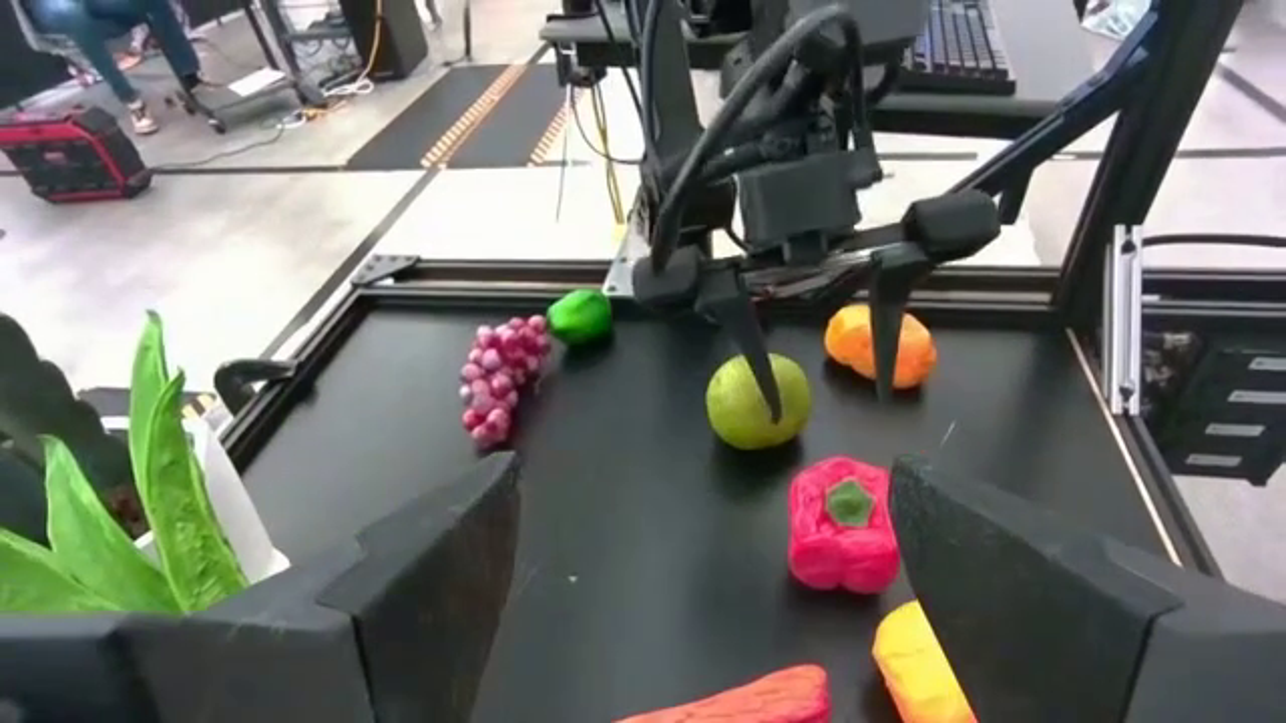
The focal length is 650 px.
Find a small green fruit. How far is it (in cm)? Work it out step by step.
Location: (738, 412)
Opposite edges: (706, 405), (810, 398)
Size in the image = sqrt((810 - 706)^2 + (405 - 398)^2) = 104 px
Real size: about 7.8 cm
Depth = focal length * real size / size in the image = 650 * 7.8 / 104 = 48.8 cm
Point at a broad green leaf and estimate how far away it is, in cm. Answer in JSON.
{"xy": [95, 551], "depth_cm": 21.1}
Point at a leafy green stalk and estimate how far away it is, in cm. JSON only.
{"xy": [197, 561], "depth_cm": 21.5}
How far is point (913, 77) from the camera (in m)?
0.840
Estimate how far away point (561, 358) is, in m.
0.621
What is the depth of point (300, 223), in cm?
262.5
